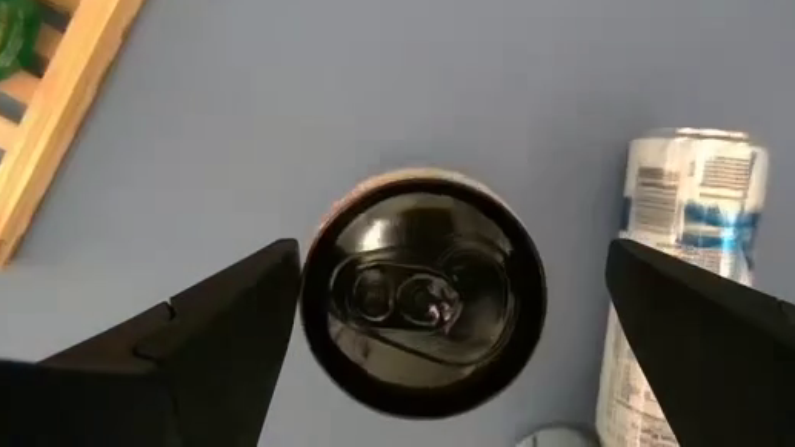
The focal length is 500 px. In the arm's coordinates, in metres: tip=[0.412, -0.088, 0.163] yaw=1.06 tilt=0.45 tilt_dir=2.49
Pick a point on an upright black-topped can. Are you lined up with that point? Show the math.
Upright black-topped can: pixel (420, 288)
Where the gripper would land: (452, 260)
Error right in the image: about -0.007 m
Error up in the image: about -0.006 m
Image right, in the arm's axes = (cos(yaw), sin(yaw)) = (cos(1.06), sin(1.06)) = (0.489, 0.872)
Image up, in the arm's axes = (-sin(yaw), cos(yaw)) = (-0.872, 0.489)
Move = error right * image right + error up * image up = -0.007 * (0.489, 0.872) + (-0.006) * (-0.872, 0.489) = (0.002, -0.009) m
Target = tip + move = (0.412, -0.088) + (0.002, -0.009) = (0.414, -0.097) m
Distance to move = sqrt(0.002^2 + (-0.009)^2) = 0.009 m
Lined up (within 0.02 m)? 0.009 < 0.02, so yes
